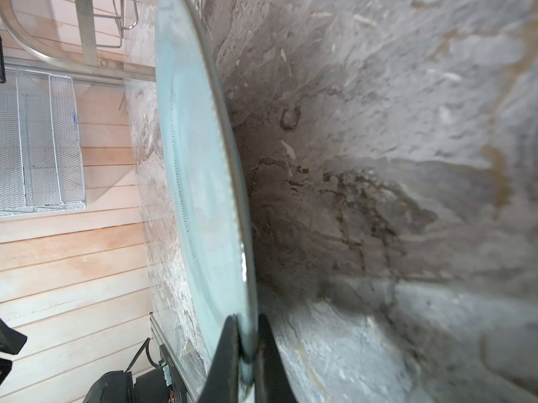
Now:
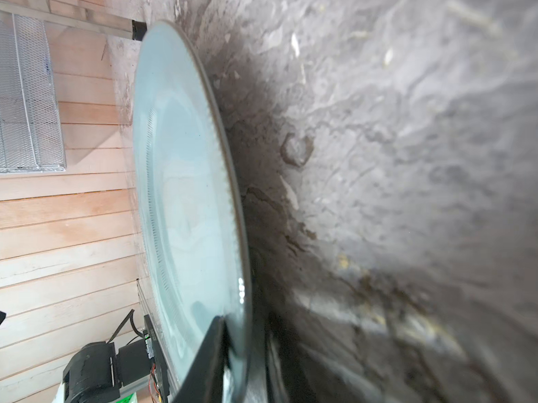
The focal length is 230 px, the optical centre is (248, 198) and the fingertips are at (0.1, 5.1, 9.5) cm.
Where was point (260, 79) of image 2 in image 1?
[262, 82]
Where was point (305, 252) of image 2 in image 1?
[303, 186]
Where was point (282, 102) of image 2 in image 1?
[278, 91]
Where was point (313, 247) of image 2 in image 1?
[307, 179]
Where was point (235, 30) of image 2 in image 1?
[243, 56]
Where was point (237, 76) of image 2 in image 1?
[246, 85]
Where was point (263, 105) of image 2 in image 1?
[266, 97]
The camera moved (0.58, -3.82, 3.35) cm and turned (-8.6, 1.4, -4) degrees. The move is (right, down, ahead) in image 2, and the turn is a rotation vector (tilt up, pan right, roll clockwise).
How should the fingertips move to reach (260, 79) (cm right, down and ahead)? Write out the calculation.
Same point in image 1: (262, 82)
Lens distortion: small, but non-square pixels can throw off triangulation
Depth by eye ≈ 8.7 cm
Right of the camera ≈ 0.5 cm
Down from the camera ≈ -4.2 cm
Offset = (right, down, depth) − fingertips = (0.5, -4.2, 8.7) − (0.1, 5.1, 9.5) = (0.4, -9.3, -0.8) cm
Would the fingertips close on that exact spot? no
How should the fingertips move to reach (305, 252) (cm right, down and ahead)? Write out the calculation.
Same point in image 1: (303, 186)
Lens distortion: small
With the camera's turn undone = (303, 186) rotated by (8.6, -1.4, 4) degrees = (300, 155)
Disparity in y = 155 − 252 = -97 px
Pixels from centre = 155 − 198 = -43 px
Depth = (focal length × move down − pixels from centre × move ahead) ÷ disparity = (230 × (-3.82) − (-43) × 3.35) ÷ (-97) = (-878.6 − (-144.05)) ÷ (-97) = -734.55 ÷ (-97) = 7.6 cm
Right of the camera = (x − centre x) × depth ÷ focal length = (305 − 248) × 7.6 ÷ 230 = 1.9 cm
Down from the camera = (y − centre y) × depth ÷ focal length = (252 − 198) × 7.6 ÷ 230 = 1.8 cm
Offset = (right, down, depth) − fingertips = (1.9, 1.8, 7.6) − (0.1, 5.1, 9.5) = (1.8, -3.3, -1.9) cm
Would the fingertips close on that exact spot? no
